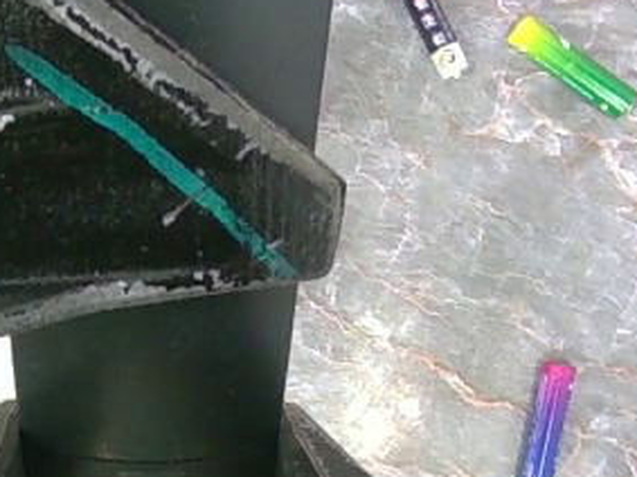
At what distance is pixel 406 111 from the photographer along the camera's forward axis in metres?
0.302

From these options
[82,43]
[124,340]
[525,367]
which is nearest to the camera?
[82,43]

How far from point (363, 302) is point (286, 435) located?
0.573 ft

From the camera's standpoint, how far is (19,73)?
8.2 centimetres

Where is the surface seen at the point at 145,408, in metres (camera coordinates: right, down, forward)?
(-0.023, 0.023, 0.116)

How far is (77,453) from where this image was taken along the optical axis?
0.390ft

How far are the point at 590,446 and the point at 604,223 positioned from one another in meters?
0.072

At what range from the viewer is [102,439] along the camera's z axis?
118mm

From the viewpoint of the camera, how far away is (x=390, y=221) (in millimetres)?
301

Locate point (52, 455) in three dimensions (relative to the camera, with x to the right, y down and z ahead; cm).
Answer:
(-3.8, 3.1, 12.0)

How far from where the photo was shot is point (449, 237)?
0.301 metres

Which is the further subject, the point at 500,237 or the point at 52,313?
the point at 500,237

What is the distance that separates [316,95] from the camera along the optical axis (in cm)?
10.2

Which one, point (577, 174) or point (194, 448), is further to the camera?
point (577, 174)

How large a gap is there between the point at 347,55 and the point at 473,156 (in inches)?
2.08

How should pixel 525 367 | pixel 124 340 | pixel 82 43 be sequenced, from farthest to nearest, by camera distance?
1. pixel 525 367
2. pixel 124 340
3. pixel 82 43

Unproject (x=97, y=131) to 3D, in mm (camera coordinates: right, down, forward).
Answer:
(-22, -11, 87)

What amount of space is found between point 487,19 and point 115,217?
0.234 metres

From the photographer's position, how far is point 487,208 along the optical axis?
30.2 centimetres

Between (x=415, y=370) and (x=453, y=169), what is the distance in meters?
0.067

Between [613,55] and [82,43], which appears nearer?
[82,43]

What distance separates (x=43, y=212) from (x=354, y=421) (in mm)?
222

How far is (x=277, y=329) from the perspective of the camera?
0.119 metres
